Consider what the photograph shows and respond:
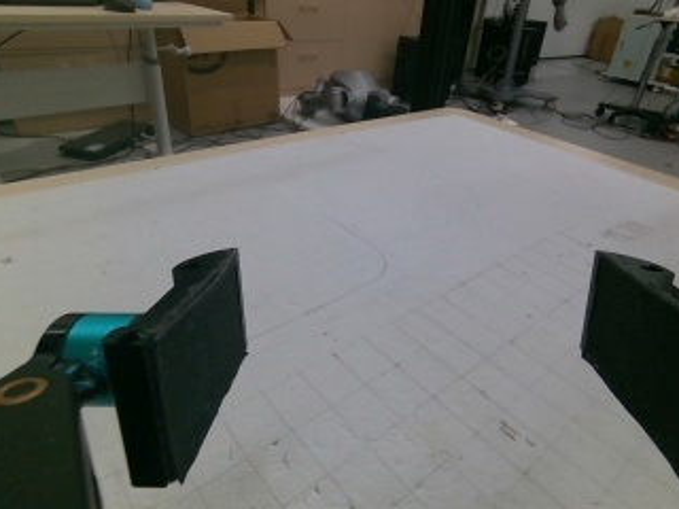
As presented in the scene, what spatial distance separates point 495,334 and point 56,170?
83.57 inches

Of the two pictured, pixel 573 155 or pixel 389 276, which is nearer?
pixel 389 276

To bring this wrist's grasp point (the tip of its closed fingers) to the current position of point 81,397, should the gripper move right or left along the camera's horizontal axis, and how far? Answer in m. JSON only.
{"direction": "left", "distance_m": 0.057}

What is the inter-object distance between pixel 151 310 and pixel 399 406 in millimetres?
147

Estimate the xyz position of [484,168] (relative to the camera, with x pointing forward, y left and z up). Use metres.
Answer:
(0.447, -0.144, 0.085)

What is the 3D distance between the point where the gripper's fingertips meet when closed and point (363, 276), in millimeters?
168

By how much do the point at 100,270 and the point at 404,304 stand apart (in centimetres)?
17.6

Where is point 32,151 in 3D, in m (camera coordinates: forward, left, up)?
(2.085, 1.331, 0.448)

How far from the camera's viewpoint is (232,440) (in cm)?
18.2

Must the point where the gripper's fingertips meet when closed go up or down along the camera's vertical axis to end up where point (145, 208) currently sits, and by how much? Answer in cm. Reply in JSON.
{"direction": "up", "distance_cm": 4.0}

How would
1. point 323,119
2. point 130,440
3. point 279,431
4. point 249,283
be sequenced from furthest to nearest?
point 323,119 → point 249,283 → point 279,431 → point 130,440

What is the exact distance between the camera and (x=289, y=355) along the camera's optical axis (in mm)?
222

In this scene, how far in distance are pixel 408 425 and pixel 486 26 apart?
12.882 ft

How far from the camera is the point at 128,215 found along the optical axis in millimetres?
330

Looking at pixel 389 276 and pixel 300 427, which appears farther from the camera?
pixel 389 276

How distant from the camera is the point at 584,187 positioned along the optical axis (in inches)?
16.55

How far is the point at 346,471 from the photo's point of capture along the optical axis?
0.172 m

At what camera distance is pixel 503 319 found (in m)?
0.251

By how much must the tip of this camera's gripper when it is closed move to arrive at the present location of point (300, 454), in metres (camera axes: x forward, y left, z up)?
(0.065, 0.032, -0.070)

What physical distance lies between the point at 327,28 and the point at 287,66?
0.372 m

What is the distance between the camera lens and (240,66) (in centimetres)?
233.7

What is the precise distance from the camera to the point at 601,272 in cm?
9.2

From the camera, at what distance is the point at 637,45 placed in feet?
11.956

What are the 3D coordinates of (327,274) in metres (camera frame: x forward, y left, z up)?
(0.280, 0.006, -0.012)

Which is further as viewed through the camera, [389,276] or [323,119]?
[323,119]

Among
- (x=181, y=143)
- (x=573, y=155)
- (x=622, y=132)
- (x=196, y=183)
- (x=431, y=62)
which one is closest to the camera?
(x=196, y=183)

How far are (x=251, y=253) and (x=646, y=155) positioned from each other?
295.5cm
